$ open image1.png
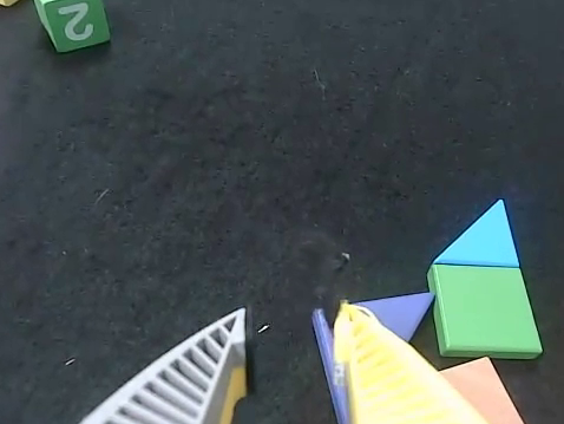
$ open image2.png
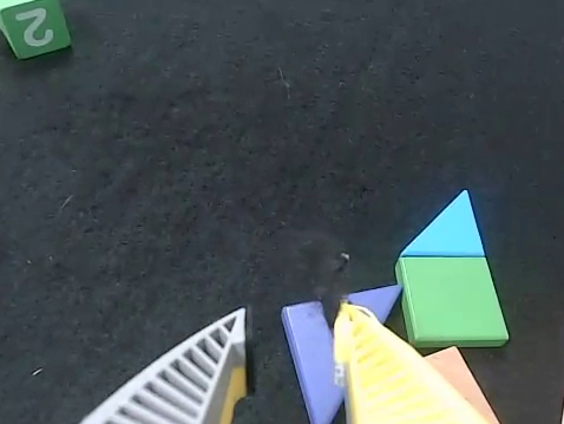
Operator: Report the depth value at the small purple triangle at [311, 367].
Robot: about 17.6 cm
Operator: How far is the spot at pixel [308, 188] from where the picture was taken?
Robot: about 23.0 cm
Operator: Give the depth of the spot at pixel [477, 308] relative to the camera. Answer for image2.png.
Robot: about 19.3 cm
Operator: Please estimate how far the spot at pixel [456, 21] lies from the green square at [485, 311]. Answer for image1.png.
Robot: about 18.2 cm
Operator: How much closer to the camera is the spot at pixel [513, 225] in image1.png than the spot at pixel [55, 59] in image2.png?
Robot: 4.1 cm
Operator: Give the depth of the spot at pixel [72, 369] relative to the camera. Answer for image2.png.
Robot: about 17.9 cm
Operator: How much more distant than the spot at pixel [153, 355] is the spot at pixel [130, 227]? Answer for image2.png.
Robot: about 3.0 cm
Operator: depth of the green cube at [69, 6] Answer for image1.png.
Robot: about 25.5 cm
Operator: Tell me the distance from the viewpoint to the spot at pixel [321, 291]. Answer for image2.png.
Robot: about 20.2 cm
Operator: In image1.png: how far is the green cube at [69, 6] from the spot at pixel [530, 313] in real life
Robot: about 23.8 cm
